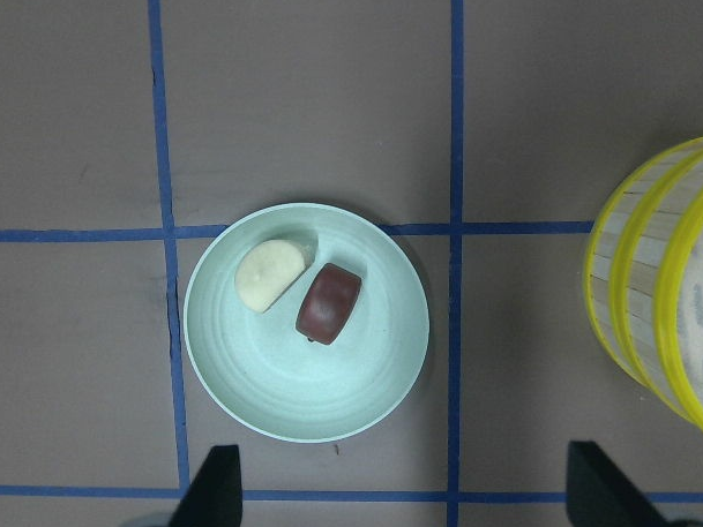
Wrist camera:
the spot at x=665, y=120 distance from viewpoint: 42 cm
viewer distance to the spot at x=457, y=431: 46 cm
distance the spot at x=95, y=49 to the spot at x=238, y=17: 12 cm
